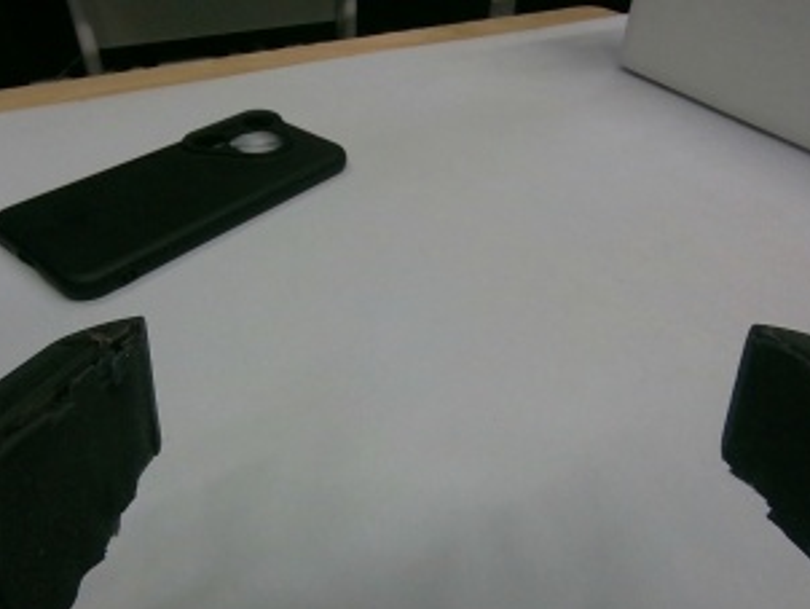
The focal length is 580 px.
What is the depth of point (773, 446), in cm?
7.9
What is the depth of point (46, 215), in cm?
25.8
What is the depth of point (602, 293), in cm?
25.4
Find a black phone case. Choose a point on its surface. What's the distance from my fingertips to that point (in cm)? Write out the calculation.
Where the fingertips would meet: pixel (435, 361), depth ≈ 11.4 cm
Black phone case: pixel (108, 226), depth ≈ 25.6 cm
Forward = object depth − fingertip depth = 25.6 − 11.4 = 14.2 cm
Right of the fingertips ≈ -13.2 cm
Down from the fingertips ≈ -5.0 cm
Distance = √(forward² + right² + down²) = √(14.2² + (-13.2)² + (-5.0)²) = 20.0 cm
